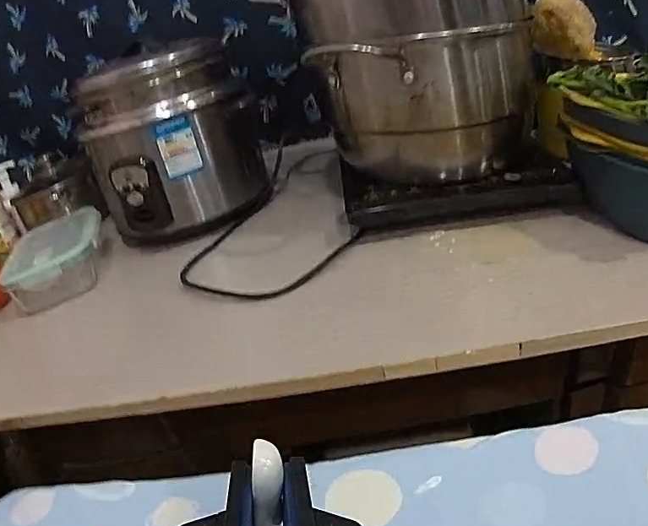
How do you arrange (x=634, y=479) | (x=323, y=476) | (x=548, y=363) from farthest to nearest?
1. (x=548, y=363)
2. (x=323, y=476)
3. (x=634, y=479)

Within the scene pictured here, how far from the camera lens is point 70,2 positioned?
2.557ft

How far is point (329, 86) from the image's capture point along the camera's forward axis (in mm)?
586

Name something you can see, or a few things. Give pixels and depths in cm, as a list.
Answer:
- cooker [171,144]: 63.2 cm
- pot [408,60]: 49.6 cm
- white spoon [266,499]: 10.4 cm
- counter [349,322]: 47.1 cm

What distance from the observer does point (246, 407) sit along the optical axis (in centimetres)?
48.6

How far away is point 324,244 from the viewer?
0.61m

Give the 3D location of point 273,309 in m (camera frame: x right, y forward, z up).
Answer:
(-0.050, 0.514, -0.046)

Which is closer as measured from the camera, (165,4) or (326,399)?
(326,399)

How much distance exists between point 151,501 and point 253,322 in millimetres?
198

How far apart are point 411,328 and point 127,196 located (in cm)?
41.4

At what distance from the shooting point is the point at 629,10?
678 mm

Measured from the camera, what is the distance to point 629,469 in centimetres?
30.1

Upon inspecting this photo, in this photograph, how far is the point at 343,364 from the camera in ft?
1.39

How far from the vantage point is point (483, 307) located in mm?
453

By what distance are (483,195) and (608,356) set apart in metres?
0.25

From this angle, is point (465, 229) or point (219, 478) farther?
point (465, 229)

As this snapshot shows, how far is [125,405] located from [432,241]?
0.36 m

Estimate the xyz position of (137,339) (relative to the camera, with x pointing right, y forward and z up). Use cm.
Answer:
(-19.4, 51.6, -7.7)
